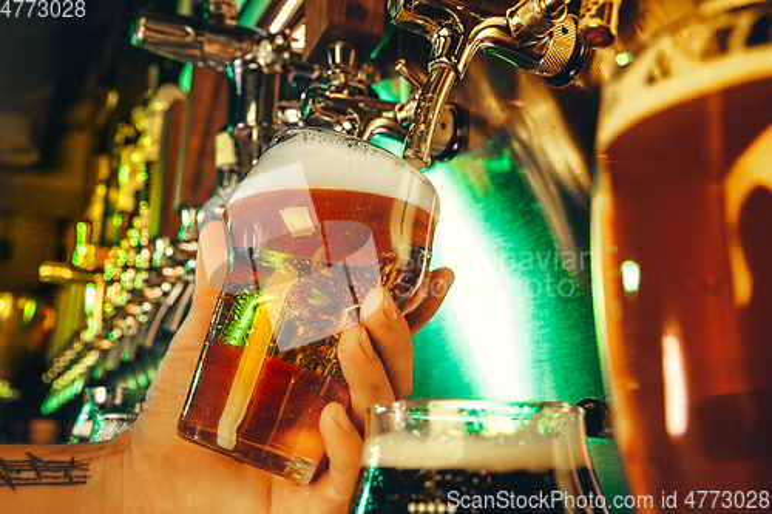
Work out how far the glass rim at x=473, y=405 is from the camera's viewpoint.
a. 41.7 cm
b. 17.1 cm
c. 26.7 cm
c
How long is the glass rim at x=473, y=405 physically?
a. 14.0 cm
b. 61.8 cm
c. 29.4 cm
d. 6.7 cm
d
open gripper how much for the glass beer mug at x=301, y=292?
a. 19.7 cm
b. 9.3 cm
b
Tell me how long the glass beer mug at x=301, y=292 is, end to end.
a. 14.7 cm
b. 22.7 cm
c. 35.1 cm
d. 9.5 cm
a
